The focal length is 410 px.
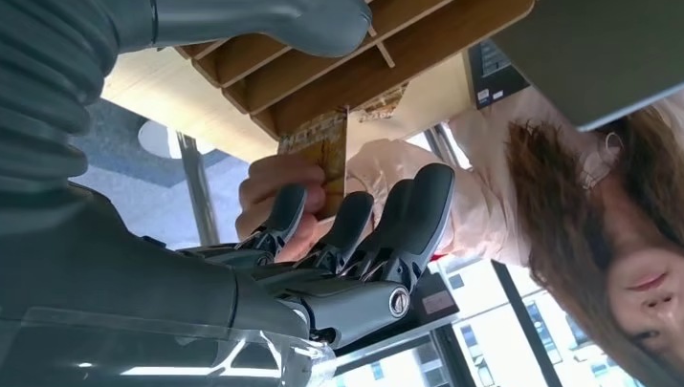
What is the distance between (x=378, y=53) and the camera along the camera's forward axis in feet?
0.966

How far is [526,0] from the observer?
25.5cm

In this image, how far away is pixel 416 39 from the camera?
0.282 m

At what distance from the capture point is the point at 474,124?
0.713m

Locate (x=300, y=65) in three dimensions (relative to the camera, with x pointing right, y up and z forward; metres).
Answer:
(-0.028, 0.088, 0.283)

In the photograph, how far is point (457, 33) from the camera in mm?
270

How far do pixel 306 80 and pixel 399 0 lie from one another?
7.9cm

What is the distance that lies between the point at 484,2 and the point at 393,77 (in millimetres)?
78

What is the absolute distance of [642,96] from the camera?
23.7 centimetres

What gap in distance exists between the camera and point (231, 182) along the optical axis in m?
2.249

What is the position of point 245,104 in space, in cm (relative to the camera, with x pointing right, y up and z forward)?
(-6.8, 6.3, 29.4)

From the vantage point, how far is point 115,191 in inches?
78.50
